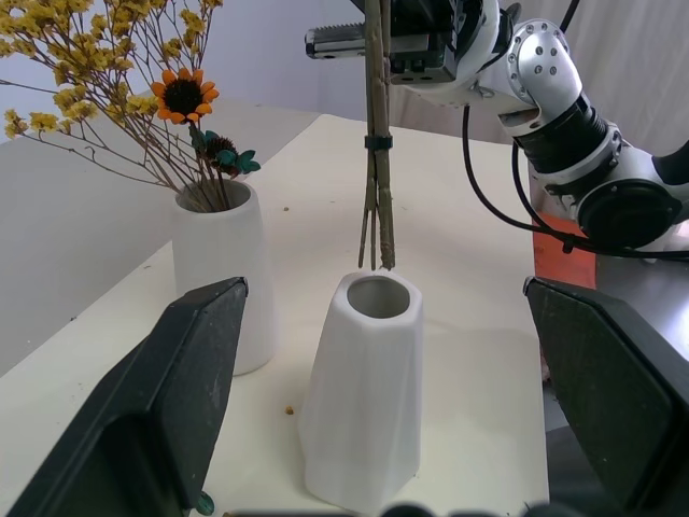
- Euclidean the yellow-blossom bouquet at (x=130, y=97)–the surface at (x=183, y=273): 104 millimetres
